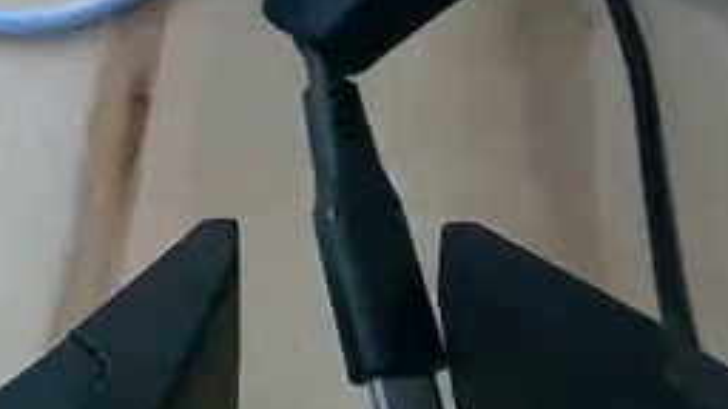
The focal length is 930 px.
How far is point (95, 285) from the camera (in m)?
0.150
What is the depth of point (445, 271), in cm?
9.8
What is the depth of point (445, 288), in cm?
9.8
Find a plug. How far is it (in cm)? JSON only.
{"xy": [405, 404], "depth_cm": 9.6}
